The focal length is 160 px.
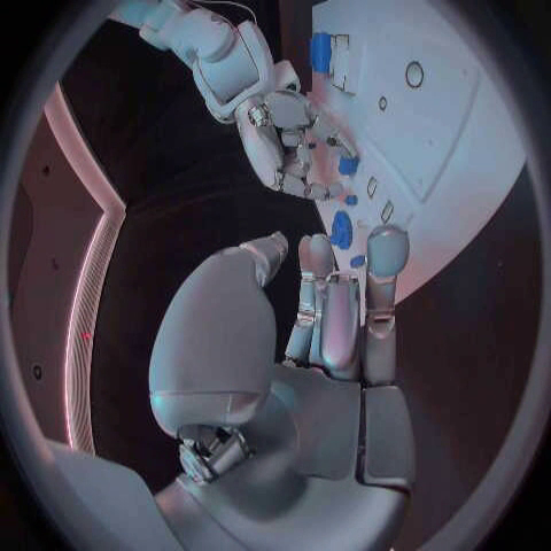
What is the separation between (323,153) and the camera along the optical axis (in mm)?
283

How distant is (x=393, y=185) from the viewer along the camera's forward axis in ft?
0.447

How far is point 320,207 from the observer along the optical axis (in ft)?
1.271

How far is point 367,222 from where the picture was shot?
0.204 metres

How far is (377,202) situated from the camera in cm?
17.1

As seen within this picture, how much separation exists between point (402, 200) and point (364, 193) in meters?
0.071

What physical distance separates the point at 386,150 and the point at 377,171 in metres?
0.028

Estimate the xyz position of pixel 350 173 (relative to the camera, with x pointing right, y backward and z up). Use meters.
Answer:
(0.108, -0.201, 0.122)

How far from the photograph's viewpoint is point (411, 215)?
0.122 m

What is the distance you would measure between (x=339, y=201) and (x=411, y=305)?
20.1 centimetres

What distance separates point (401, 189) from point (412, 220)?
0.096ft

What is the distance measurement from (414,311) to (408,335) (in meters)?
0.033

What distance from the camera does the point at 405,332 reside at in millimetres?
161

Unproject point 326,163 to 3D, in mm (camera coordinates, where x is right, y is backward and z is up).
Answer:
(99, -285, 187)

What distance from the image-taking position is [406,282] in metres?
0.150

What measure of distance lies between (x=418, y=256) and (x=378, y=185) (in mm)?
85

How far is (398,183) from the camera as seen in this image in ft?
0.416

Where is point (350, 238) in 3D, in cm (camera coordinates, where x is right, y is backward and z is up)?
(12.9, -26.2, 5.4)
